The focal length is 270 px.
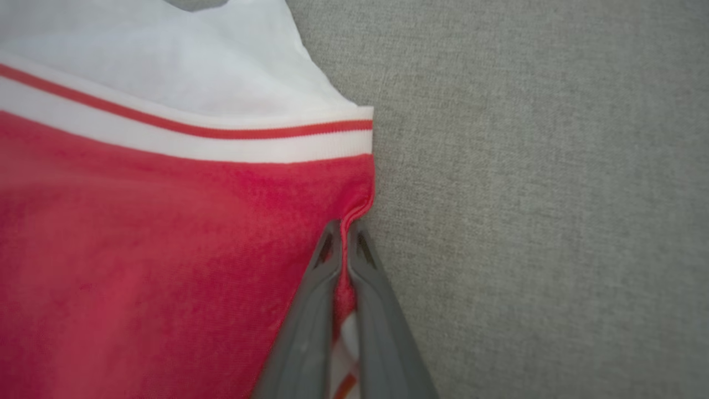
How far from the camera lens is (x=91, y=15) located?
0.552ft

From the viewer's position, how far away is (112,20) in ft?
0.550

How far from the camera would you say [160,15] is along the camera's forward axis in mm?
167
